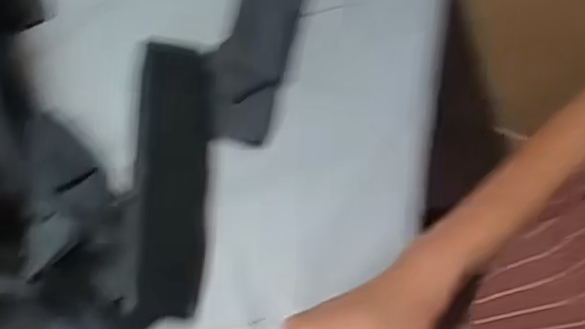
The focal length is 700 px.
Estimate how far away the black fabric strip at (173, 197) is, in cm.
45.6
